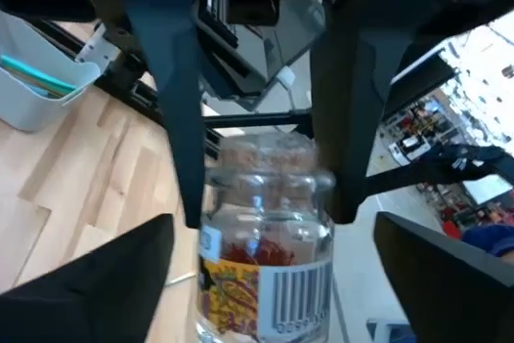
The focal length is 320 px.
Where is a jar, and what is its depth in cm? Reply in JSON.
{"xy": [266, 236], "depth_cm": 7.7}
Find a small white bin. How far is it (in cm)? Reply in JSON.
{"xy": [1, 34], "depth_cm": 48.5}
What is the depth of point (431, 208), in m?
5.590
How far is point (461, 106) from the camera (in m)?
4.367
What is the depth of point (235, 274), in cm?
7.9
